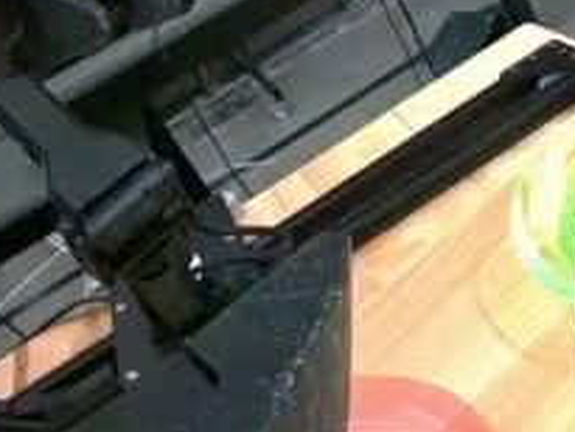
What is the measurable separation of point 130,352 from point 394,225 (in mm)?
221

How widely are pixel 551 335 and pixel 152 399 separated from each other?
270 millimetres

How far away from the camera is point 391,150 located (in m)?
0.82

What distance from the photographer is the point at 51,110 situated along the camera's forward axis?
2.248ft

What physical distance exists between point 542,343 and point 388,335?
6.9cm

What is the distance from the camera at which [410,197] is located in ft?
2.35

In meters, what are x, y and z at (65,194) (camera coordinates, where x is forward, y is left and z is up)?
(0.650, 0.151, 0.016)

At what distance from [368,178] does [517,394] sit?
1.543 feet

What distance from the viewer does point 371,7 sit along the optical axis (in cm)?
375.5

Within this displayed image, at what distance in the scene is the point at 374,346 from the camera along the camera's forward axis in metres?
0.36

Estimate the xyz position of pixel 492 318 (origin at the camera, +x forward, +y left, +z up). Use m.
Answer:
(0.341, -0.077, -0.038)

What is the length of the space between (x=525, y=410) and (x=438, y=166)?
0.44 metres

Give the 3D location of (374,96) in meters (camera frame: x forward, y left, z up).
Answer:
(3.138, -0.309, 0.417)

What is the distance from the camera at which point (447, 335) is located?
0.35 metres

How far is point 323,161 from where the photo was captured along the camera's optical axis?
0.87 meters

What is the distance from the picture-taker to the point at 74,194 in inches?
25.58

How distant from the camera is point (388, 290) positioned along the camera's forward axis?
38.8 cm
